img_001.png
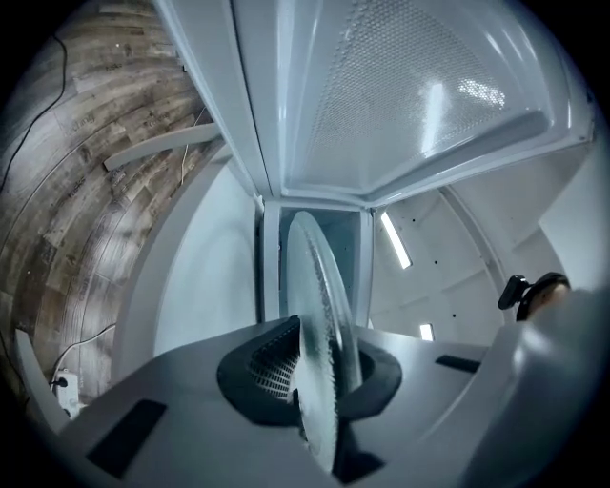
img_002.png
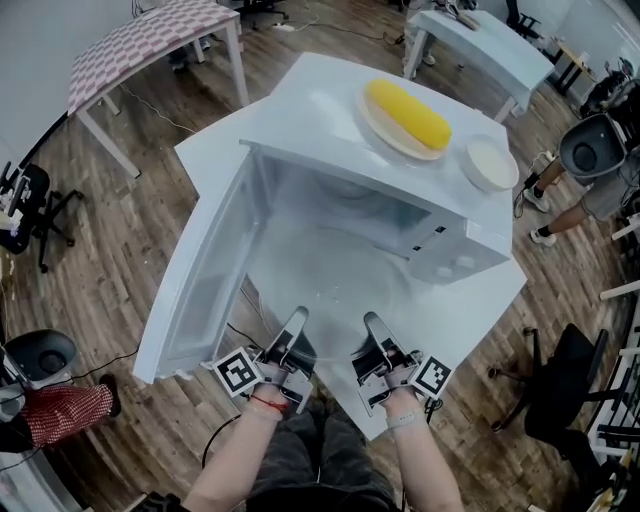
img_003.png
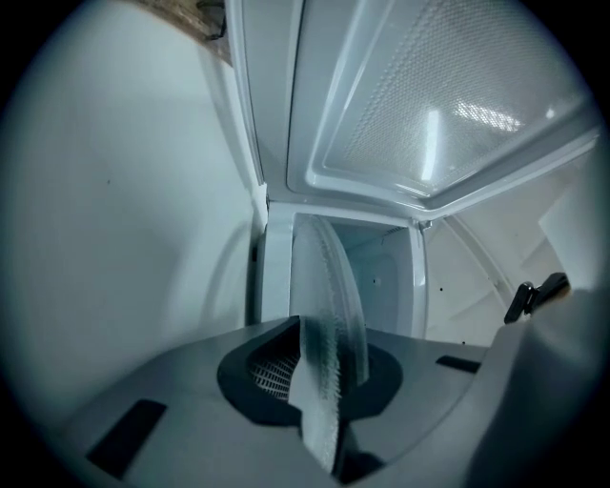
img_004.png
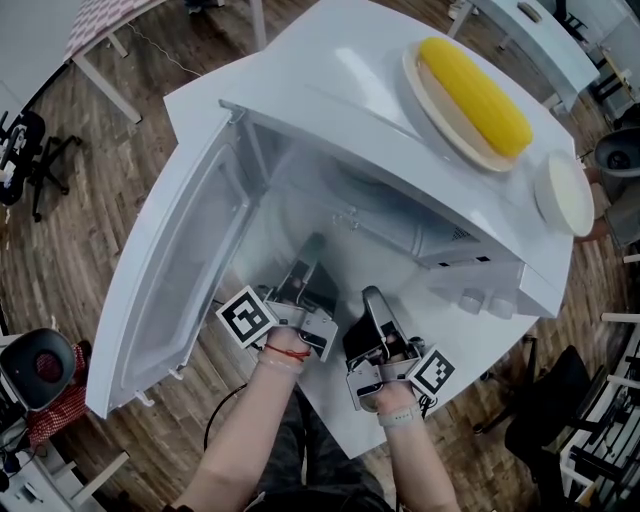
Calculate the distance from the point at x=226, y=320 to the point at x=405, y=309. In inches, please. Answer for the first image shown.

147.1 inches.

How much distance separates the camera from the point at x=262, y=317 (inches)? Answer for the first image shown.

10.7 inches.

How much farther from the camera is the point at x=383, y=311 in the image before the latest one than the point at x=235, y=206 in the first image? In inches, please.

3.1 inches.

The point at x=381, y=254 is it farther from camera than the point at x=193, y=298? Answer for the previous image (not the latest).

Yes.

